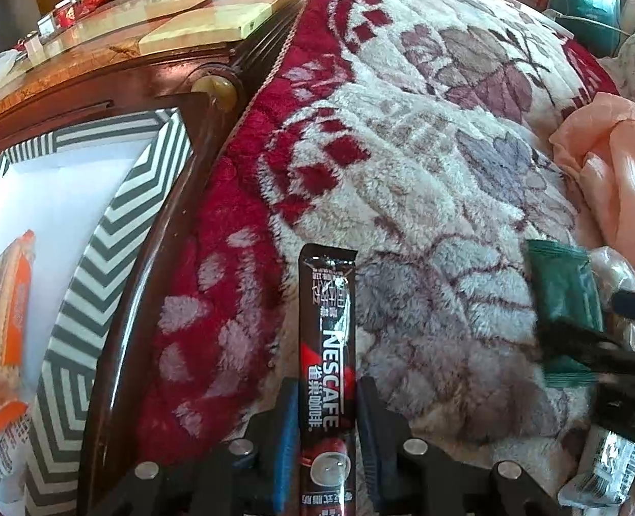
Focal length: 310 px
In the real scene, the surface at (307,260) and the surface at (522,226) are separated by 16 centimetres, point to point.
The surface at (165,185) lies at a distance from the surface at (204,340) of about 9 centimetres.
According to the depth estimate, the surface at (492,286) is 16 centimetres from the camera.
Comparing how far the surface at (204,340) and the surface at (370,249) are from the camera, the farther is the surface at (370,249).
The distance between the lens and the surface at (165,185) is 16 centimetres.
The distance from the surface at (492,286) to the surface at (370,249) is 7 centimetres.
